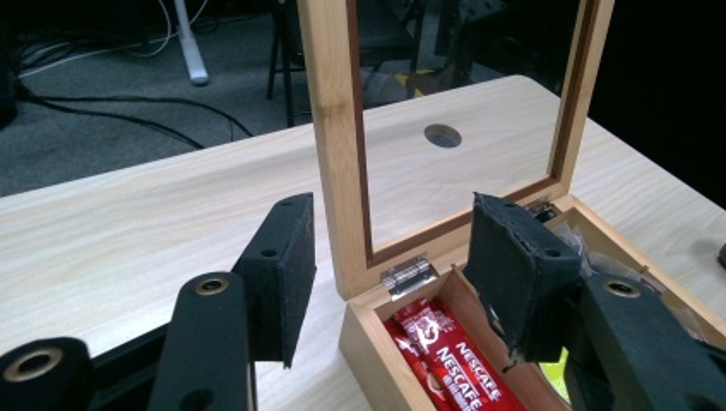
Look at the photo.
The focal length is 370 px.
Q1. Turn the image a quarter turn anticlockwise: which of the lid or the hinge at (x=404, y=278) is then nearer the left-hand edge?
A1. the lid

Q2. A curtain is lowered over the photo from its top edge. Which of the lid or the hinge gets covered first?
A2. the lid

